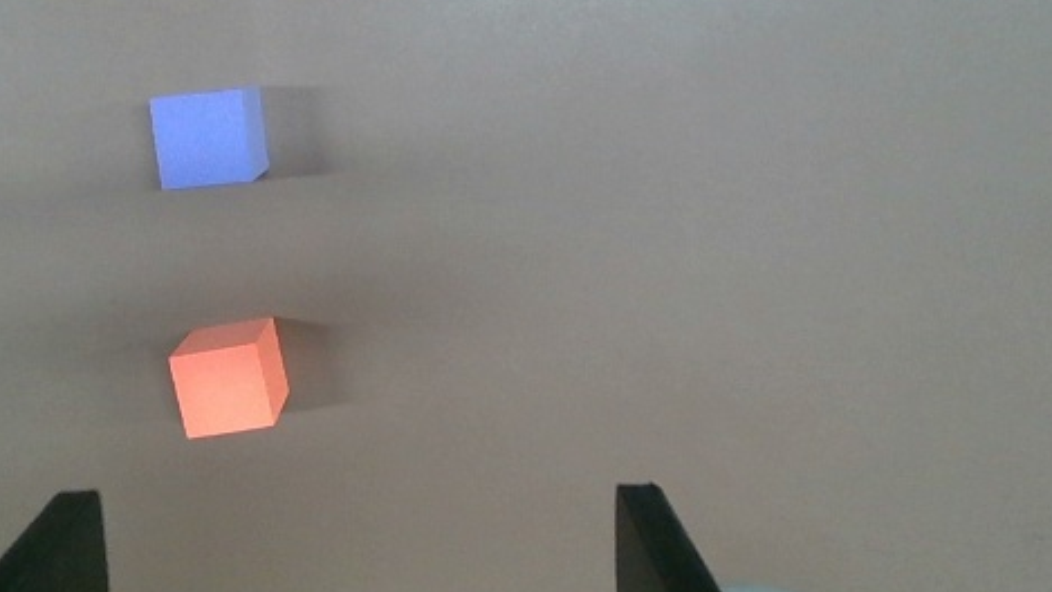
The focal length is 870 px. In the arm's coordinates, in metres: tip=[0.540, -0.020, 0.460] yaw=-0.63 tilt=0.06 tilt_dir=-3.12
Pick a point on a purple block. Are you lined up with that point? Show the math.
Purple block: pixel (205, 140)
Spot straight below the gripper: (429, 168)
Gap right in the image ≈ -0.143 m
Gap up in the image ≈ 0.028 m
Image right, in the arm's axes = (cos(yaw), sin(yaw)) = (cos(-0.63), sin(-0.63)) = (0.808, -0.589)
Image up, in the arm's axes = (-sin(yaw), cos(yaw)) = (0.589, 0.808)
Move = gap right × image right + gap up × image up = -0.143 × (0.808, -0.589) + 0.028 × (0.589, 0.808) = (-0.099, 0.107) m
New position = tip + move = (0.540, -0.020) + (-0.099, 0.107) = (0.441, 0.087) m
Length of the move = √((-0.099)² + 0.107²) = 0.146 m
Lined up (within 0.02 m)? 0.146 ≥ 0.02, so no
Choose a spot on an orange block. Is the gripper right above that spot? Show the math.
Orange block: pixel (229, 375)
Spot straight below the gripper: (429, 168)
Gap right in the image ≈ -0.135 m
Gap up in the image ≈ -0.134 m
Image right, in the arm's axes = (cos(yaw), sin(yaw)) = (cos(-0.63), sin(-0.63)) = (0.808, -0.589)
Image up, in the arm's axes = (-sin(yaw), cos(yaw)) = (0.589, 0.808)
Move = gap right × image right + gap up × image up = -0.135 × (0.808, -0.589) + (-0.134) × (0.589, 0.808) = (-0.188, -0.029) m
New position = tip + move = (0.540, -0.020) + (-0.188, -0.029) = (0.352, -0.049) m
Length of the move = √((-0.188)² + (-0.029)²) = 0.190 m
Lined up (within 0.02 m)? 0.190 ≥ 0.02, so no
